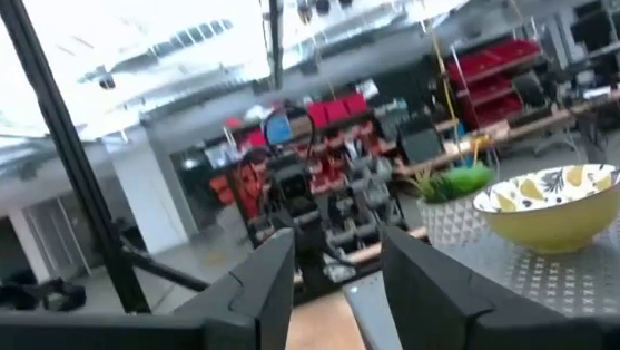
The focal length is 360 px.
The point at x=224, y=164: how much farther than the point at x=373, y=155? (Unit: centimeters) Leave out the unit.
39
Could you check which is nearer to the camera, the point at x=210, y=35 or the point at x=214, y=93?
point at x=210, y=35
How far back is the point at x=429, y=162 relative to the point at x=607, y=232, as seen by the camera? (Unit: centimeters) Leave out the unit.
210
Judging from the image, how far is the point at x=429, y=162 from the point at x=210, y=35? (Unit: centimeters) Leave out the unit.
268
